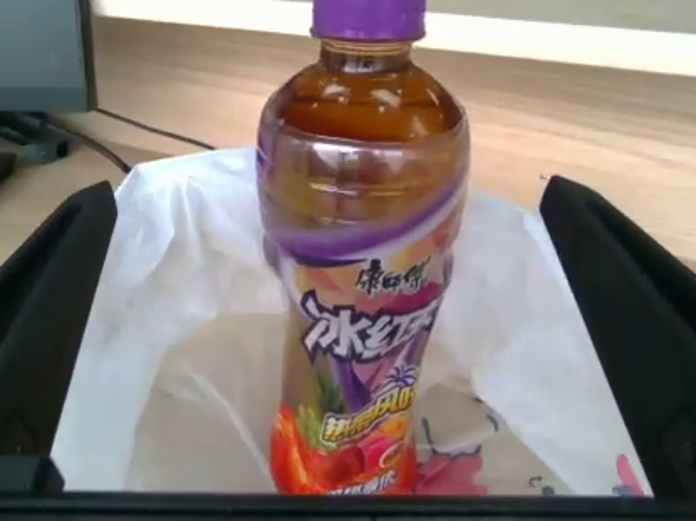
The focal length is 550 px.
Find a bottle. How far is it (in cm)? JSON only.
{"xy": [364, 138], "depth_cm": 14.9}
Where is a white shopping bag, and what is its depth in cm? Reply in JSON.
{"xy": [173, 392], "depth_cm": 27.6}
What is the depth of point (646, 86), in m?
0.353
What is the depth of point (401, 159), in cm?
14.9
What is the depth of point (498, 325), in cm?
23.6
